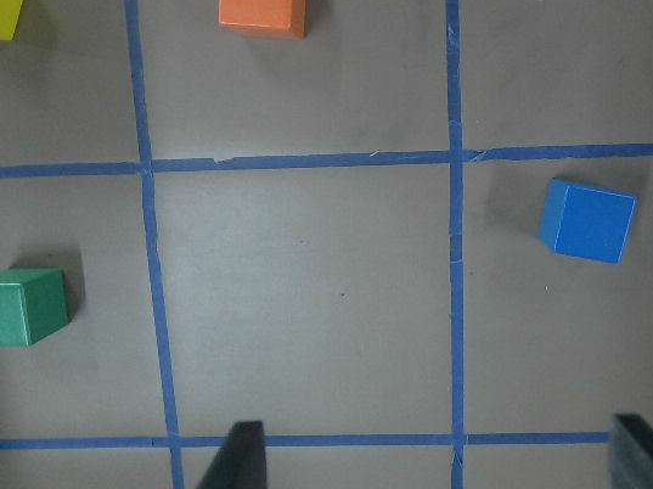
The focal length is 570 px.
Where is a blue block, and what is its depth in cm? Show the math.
Location: (587, 219)
Endpoints: (544, 213), (628, 230)
Size in the image = √((628 − 544)² + (230 − 213)²) = 86 px
Physical size ≈ 6.0 cm
Distance = focal length × physical size ÷ size in the image = 570 × 6.0 ÷ 86 = 39.8 cm
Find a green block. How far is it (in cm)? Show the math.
Location: (33, 310)
Endpoints: (34, 269), (34, 343)
Size in the image = 343 − 269 = 74 px
Physical size ≈ 5.9 cm
Distance = focal length × physical size ÷ size in the image = 570 × 5.9 ÷ 74 = 45.4 cm
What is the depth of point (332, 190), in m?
0.45
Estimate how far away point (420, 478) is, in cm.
48.8
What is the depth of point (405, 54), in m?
0.43
